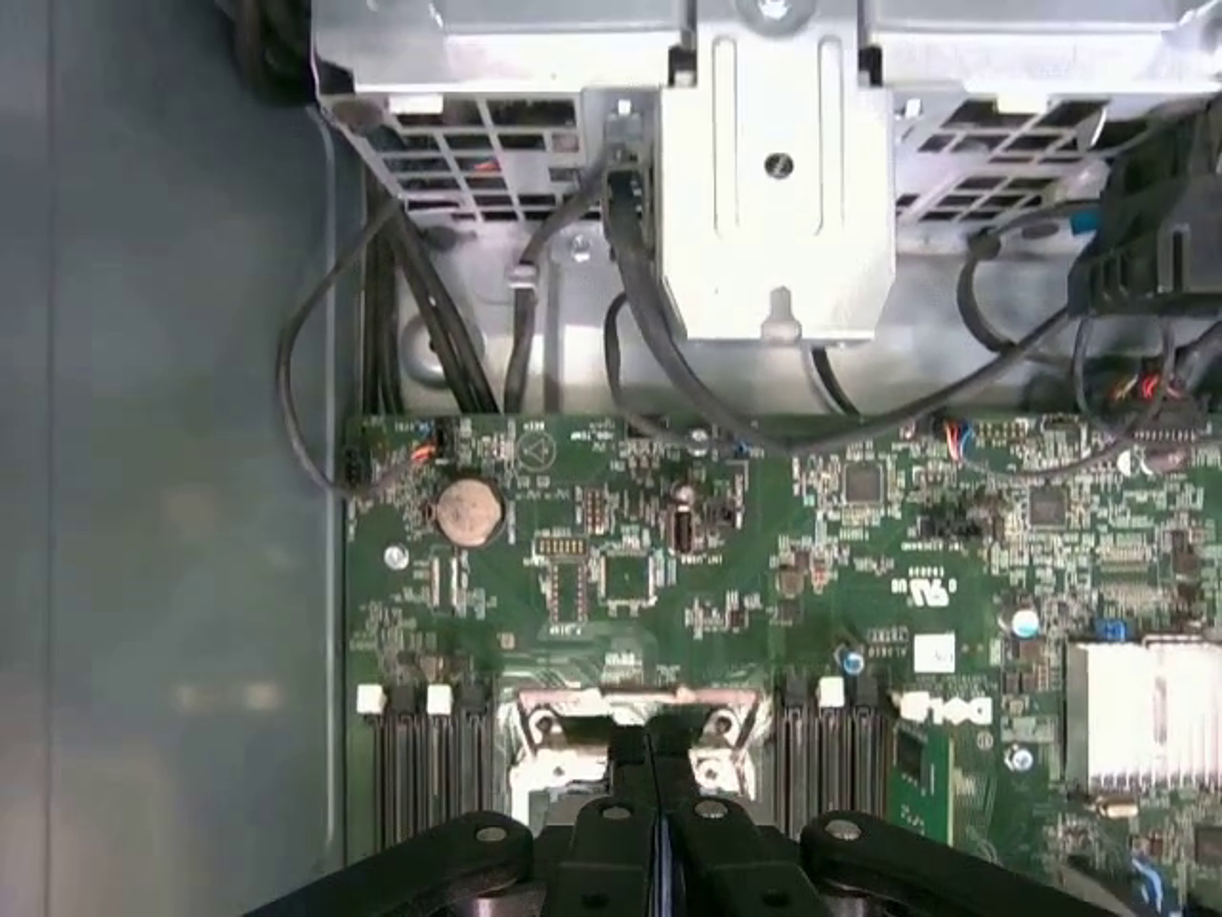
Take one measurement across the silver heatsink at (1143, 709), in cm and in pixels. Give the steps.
True size ≈ 4.4 cm
Opposite edges: (1143, 646), (1143, 788)
Size in pixels = 788 - 646 = 142 px
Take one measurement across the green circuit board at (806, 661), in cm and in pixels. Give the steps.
True size ≈ 23.2 cm
Opposite edges: (346, 661), (1106, 661)
Size in pixels = 1106 - 346 = 760 px
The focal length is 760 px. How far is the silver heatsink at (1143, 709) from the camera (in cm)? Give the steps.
Depth = focal length · true size / size in pixels = 760 · 4.4 / 142 = 23.5 cm
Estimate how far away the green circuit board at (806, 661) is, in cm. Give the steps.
Depth = focal length · true size / size in pixels = 760 · 23.2 / 760 = 23.2 cm
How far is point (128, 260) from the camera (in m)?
0.131
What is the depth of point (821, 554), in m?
0.236
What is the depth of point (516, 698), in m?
0.236
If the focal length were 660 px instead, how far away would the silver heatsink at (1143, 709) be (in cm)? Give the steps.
Depth = focal length · true size / size in pixels = 660 · 4.4 / 142 = 20.5 cm
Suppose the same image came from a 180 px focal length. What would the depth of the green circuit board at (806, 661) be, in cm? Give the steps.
Depth = focal length · true size / size in pixels = 180 · 23.2 / 760 = 5.5 cm
